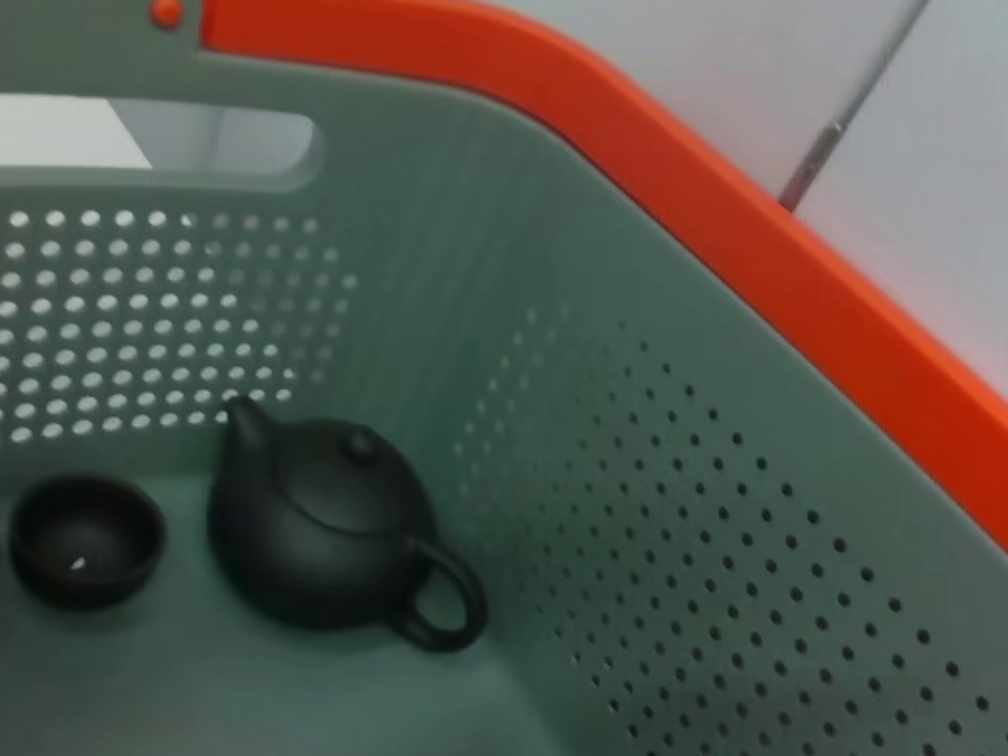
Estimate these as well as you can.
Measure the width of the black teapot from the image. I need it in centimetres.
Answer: 8.5 cm
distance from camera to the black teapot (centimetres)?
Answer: 38.5 cm
